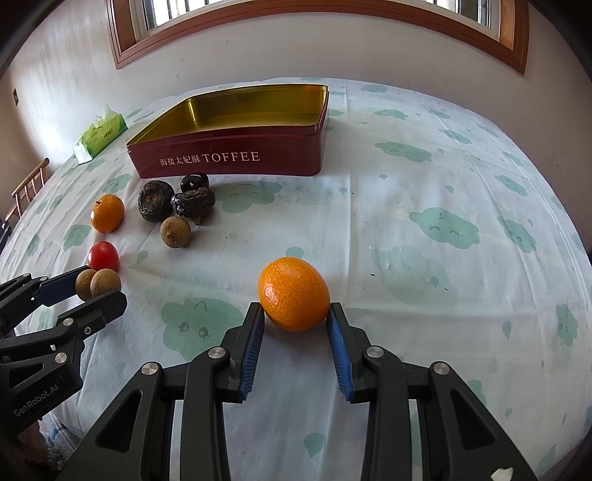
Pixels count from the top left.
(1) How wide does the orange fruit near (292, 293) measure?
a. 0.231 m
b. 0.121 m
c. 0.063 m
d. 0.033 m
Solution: d
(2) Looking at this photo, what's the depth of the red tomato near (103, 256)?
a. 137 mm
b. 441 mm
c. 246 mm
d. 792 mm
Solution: a
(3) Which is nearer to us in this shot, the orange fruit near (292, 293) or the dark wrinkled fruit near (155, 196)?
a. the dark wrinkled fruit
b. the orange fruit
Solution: b
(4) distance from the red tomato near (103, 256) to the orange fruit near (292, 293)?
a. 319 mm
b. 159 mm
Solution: b
